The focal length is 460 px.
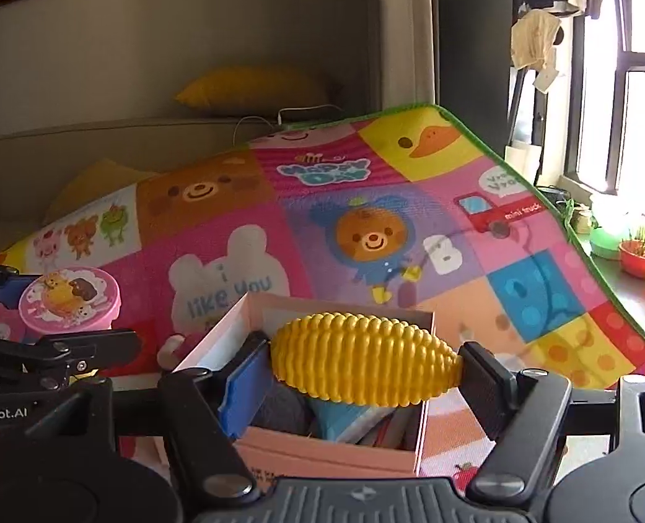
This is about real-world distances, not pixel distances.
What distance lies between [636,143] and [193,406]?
3294mm

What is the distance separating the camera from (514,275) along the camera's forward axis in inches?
21.01

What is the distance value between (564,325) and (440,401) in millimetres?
198

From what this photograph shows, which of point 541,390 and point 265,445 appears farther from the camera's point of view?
point 265,445

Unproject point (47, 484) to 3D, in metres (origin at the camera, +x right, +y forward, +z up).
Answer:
(-0.040, 0.052, -0.032)

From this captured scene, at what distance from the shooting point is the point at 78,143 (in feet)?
4.040

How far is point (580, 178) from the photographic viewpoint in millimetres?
3140

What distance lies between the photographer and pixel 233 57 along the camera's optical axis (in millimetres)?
1322

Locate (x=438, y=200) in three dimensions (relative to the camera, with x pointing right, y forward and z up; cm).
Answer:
(15.5, 60.0, 8.1)

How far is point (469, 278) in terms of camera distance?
53.5cm

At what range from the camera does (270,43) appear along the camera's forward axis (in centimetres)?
130.4

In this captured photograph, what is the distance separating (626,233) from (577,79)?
1.490 m

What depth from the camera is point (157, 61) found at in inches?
52.54

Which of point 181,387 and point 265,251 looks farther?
point 265,251

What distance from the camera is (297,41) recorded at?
51.04 inches

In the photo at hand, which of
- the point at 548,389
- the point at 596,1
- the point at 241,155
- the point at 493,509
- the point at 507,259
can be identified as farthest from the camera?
the point at 596,1

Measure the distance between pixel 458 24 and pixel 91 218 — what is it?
897mm

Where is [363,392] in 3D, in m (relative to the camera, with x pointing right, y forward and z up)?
(0.011, 0.128, -0.037)

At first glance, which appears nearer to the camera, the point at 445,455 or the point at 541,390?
the point at 541,390

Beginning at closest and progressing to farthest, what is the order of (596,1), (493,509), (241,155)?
1. (493,509)
2. (241,155)
3. (596,1)

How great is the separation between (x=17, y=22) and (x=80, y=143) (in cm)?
69.9

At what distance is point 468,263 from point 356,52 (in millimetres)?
987

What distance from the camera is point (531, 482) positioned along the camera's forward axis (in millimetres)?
56
